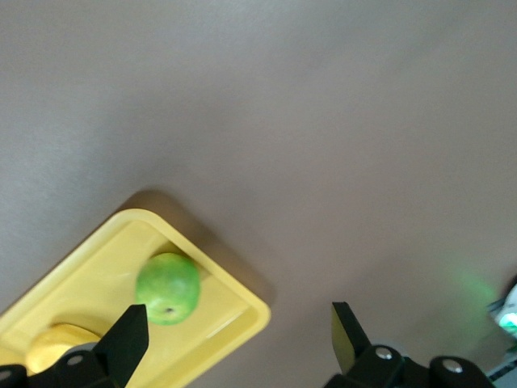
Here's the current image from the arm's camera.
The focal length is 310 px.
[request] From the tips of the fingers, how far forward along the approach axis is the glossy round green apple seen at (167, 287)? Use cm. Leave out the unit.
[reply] 18.1
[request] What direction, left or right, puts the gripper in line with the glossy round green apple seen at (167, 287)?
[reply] left
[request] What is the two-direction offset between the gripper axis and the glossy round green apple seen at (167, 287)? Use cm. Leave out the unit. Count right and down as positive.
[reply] (-9.2, 6.5)
